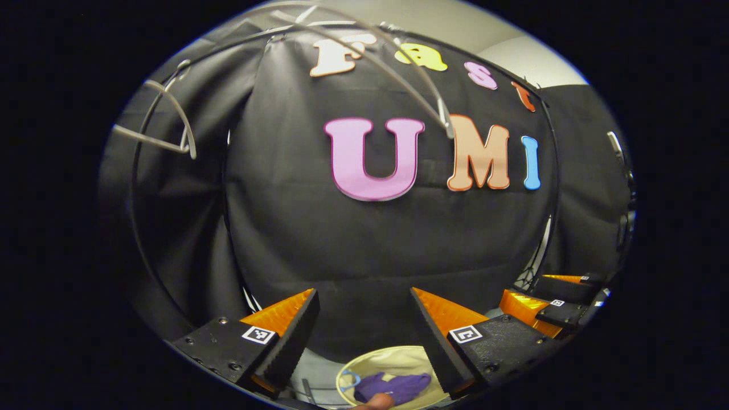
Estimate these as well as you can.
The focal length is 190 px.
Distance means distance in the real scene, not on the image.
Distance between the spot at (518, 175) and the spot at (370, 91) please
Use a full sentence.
The distance of the spot at (518, 175) from the spot at (370, 91) is about 64.2 centimeters.
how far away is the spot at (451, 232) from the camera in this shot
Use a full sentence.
From where the picture was taken, the spot at (451, 232) is about 54.9 centimeters away.
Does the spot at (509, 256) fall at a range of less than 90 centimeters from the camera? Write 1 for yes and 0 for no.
1
